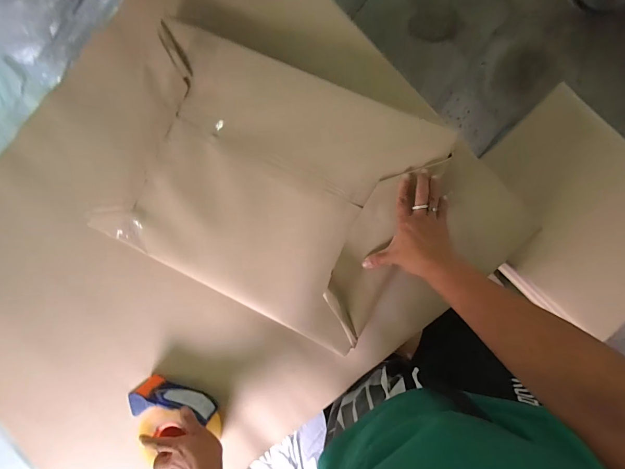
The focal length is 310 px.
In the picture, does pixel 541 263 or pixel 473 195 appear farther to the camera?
pixel 541 263

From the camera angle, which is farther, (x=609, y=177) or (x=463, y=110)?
(x=463, y=110)

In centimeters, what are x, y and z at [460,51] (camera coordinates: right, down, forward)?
(60.5, -75.0, 125.3)

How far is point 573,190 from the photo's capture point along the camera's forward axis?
0.785 m

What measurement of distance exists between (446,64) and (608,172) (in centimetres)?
79.1

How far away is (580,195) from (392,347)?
2.178 ft

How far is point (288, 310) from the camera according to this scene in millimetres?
511

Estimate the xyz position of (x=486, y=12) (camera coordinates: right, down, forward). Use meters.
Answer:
(0.678, -0.864, 1.190)

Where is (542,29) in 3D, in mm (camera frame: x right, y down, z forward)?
(852, -755, 1131)

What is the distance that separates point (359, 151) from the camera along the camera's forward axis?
456mm

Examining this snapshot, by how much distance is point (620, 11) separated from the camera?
1071 millimetres

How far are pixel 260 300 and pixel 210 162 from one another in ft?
0.792

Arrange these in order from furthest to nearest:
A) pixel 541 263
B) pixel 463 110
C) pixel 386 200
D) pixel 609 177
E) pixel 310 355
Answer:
pixel 463 110, pixel 541 263, pixel 609 177, pixel 310 355, pixel 386 200

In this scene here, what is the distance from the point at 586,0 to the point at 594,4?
32mm

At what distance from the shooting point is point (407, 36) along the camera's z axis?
1.273m

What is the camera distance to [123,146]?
1.810ft

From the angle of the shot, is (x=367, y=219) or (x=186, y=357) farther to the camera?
(x=186, y=357)

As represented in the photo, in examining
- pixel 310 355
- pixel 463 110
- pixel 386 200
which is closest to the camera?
pixel 386 200

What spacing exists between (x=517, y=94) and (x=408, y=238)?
1.178 meters

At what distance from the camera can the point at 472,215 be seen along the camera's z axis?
49.3cm

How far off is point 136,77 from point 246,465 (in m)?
0.709

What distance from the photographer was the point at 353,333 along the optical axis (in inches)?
19.39

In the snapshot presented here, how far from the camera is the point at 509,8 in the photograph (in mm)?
1151
